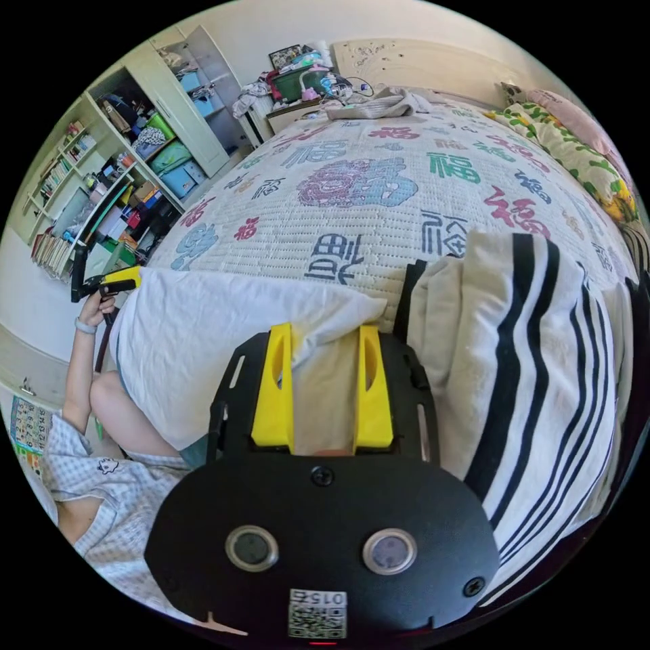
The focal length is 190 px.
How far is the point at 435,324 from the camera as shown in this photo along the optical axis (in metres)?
0.107

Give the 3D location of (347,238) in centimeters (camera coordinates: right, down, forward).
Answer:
(2.8, -10.7, 21.1)

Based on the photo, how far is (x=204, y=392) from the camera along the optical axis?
19.2 cm

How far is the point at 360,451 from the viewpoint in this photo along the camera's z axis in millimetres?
58

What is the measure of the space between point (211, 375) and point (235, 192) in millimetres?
418

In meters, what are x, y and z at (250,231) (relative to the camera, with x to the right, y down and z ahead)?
(-0.117, -0.156, 0.272)

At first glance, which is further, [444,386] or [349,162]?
[349,162]

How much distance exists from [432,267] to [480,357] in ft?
0.253

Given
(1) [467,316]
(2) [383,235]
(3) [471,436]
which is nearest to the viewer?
(3) [471,436]

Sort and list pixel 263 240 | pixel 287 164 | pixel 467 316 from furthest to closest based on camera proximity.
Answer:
pixel 287 164 → pixel 263 240 → pixel 467 316

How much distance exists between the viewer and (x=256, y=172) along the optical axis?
1.221 ft

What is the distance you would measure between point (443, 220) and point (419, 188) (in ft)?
0.238

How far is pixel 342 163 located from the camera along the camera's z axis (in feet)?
0.929

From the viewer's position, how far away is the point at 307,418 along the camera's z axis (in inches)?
6.08

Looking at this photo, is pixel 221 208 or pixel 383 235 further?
pixel 221 208

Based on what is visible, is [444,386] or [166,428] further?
[166,428]

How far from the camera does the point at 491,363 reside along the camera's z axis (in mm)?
64

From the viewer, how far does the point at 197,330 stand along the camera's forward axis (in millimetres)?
226

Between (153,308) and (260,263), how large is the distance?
247mm

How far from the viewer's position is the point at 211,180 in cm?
156.5

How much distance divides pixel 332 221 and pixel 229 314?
17.6 cm

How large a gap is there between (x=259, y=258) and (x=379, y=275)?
6.46 inches

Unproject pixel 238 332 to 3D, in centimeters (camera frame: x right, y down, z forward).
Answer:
(-9.6, 0.4, 20.3)
